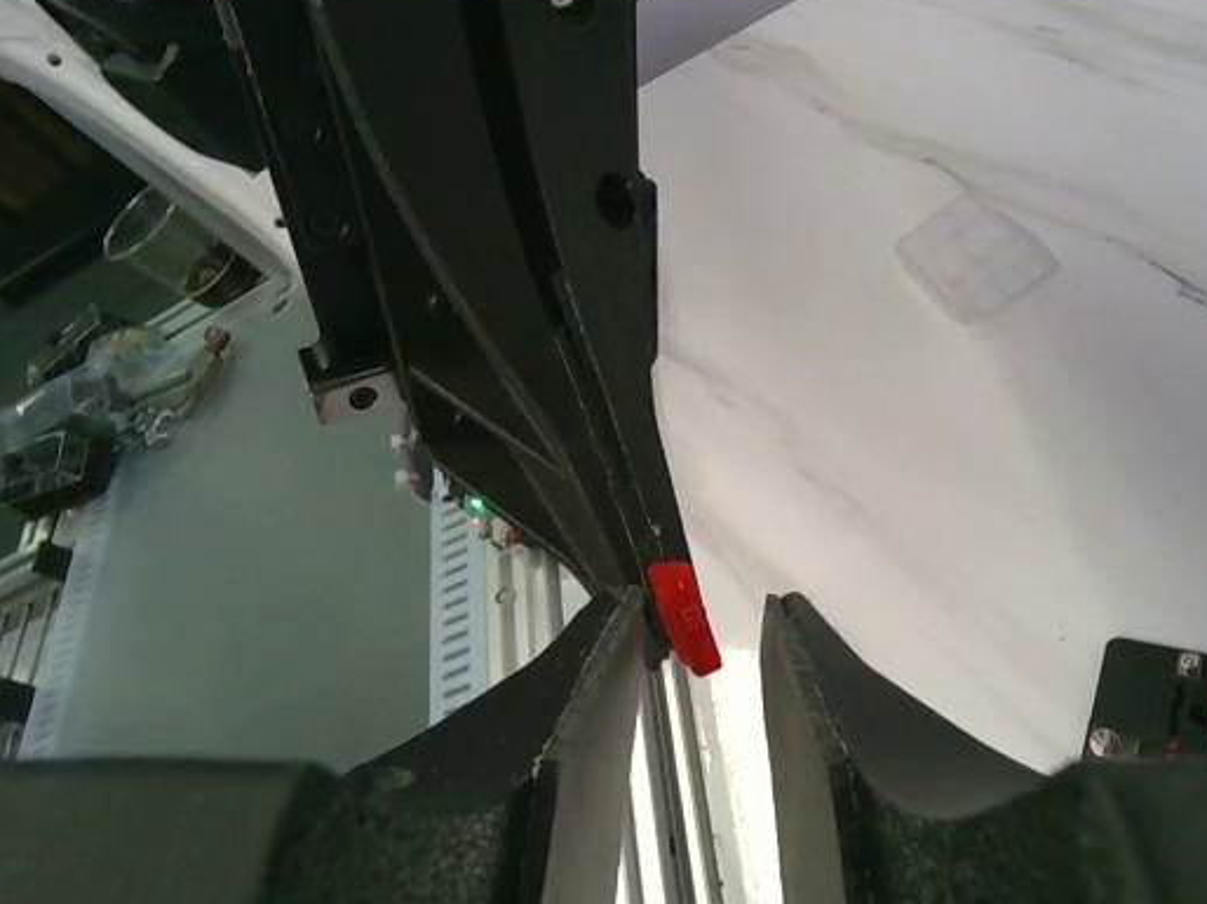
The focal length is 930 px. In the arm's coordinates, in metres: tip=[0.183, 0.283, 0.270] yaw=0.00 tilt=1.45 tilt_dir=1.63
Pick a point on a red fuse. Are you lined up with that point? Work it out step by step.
Red fuse: pixel (682, 616)
Going straight down, the gripper lands at: (690, 615)
Error right in the image ≈ -0.002 m
Error up in the image ≈ 0.000 m
Image right, in the arm's axes = (cos(yaw), sin(yaw)) = (cos(0.00), sin(0.00)) = (1.000, 0.000)
Image up, in the arm's axes = (-sin(yaw), cos(yaw)) = (0.000, 1.000)
Move = error right × image right + error up × image up = -0.002 × (1.000, 0.000) + 0.000 × (0.000, 1.000) = (-0.002, 0.000) m
Target = tip + move = (0.183, 0.283) + (-0.002, 0.000) = (0.181, 0.283) m
Length of the move = √((-0.002)² + 0.000²) = 0.002 m
Lined up (within 0.02 m)? 0.002 < 0.02, so yes
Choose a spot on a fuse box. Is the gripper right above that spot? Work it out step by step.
Fuse box: pixel (1198, 703)
Going straight down, the gripper lands at: (690, 615)
Error right in the image ≈ 0.085 m
Error up in the image ≈ 0.048 m (as if seen from straight overhead; perspective puts the point's pixel below the landing spot)
Image right, in the arm's axes = (cos(yaw), sin(yaw)) = (cos(0.00), sin(0.00)) = (1.000, 0.000)
Image up, in the arm's axes = (-sin(yaw), cos(yaw)) = (0.000, 1.000)
Move = error right × image right + error up × image up = 0.085 × (1.000, 0.000) + 0.048 × (0.000, 1.000) = (0.085, 0.048) m
Target = tip + move = (0.183, 0.283) + (0.085, 0.048) = (0.268, 0.331) m
Length of the move = √(0.085² + 0.048²) = 0.098 m
Lined up (within 0.02 m)? 0.098 ≥ 0.02, so no
